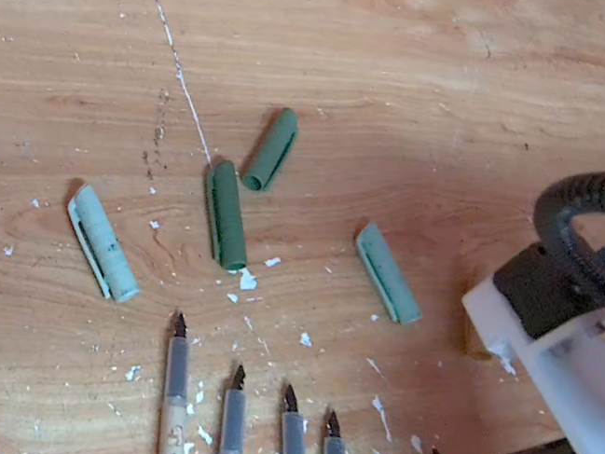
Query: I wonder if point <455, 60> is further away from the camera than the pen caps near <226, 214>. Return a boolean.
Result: true
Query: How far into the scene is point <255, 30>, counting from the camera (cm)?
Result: 42
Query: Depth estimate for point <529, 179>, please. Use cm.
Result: 52
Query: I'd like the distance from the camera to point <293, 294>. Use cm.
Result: 36
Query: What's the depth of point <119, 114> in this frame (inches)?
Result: 13
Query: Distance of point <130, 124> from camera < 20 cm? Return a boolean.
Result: false
